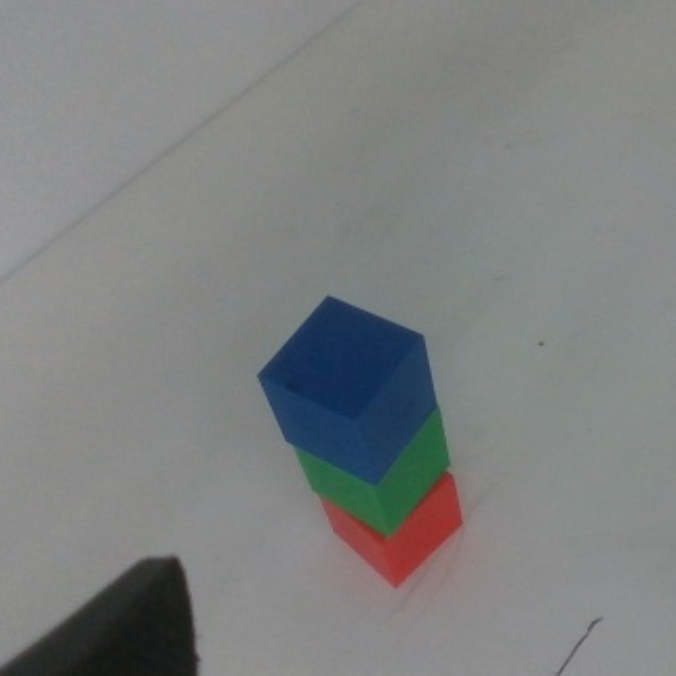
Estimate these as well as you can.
Guess how far the green cube at pixel <384, 502> is from the lens. Answer in centimetres. No need to be exact. Reply in plain English. Approximately 42cm.
Not the pixel distance, the real one: how far is the green cube at pixel <384, 502> from the blue cube at pixel <346, 382>? Answer in centimetres. No need to be exact. Reply in plain English. Roughly 7cm in a straight line.
Let's figure out how wide the blue cube at pixel <346, 382> is. Answer in centimetres. No need to be exact. Reply in plain English. Around 7cm across.
From this vantage point, how far off is the blue cube at pixel <346, 382>? Answer in centimetres. No need to be exact. Reply in plain English. The depth is 38cm.
